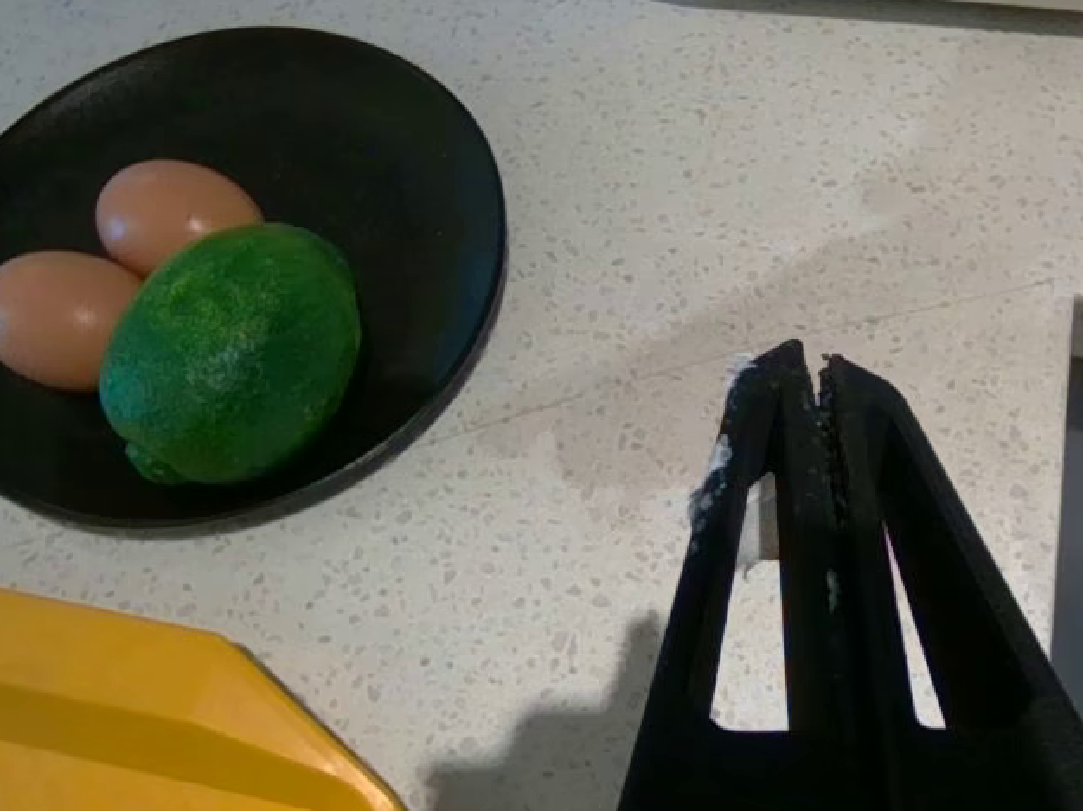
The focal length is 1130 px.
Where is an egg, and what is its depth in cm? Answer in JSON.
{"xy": [166, 201], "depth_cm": 36.3}
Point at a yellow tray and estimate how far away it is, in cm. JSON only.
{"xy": [21, 785], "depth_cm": 32.7}
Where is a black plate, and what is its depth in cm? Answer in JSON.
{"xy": [289, 106], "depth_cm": 42.9}
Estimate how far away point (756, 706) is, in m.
0.329
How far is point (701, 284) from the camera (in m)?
0.399
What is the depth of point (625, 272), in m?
0.402
